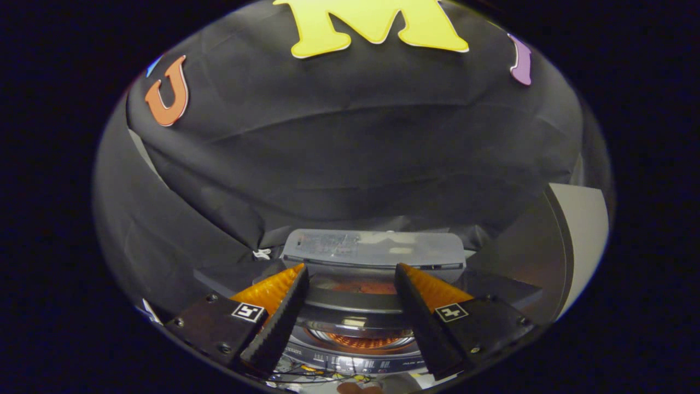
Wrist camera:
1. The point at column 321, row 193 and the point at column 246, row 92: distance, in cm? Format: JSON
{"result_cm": 51.6}
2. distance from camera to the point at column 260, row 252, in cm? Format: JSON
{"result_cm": 105.0}
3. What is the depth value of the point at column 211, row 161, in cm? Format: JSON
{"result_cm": 50.7}
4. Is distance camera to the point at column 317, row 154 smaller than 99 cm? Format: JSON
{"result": true}
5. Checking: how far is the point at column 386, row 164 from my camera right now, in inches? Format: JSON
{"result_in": 21.6}
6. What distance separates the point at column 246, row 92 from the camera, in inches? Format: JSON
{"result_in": 11.7}
